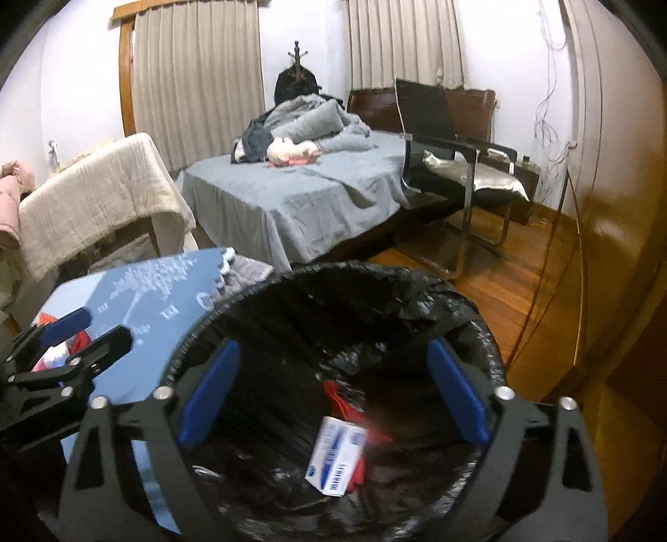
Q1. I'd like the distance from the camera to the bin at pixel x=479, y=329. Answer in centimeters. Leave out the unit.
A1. 21.6

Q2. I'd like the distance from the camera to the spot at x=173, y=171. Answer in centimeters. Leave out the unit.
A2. 209.8

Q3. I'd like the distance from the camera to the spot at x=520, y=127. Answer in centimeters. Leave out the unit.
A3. 143.9

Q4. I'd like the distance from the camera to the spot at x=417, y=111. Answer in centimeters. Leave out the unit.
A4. 103.0

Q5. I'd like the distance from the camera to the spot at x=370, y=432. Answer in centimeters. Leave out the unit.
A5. 27.7

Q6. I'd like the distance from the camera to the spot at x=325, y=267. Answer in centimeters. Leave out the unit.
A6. 33.9

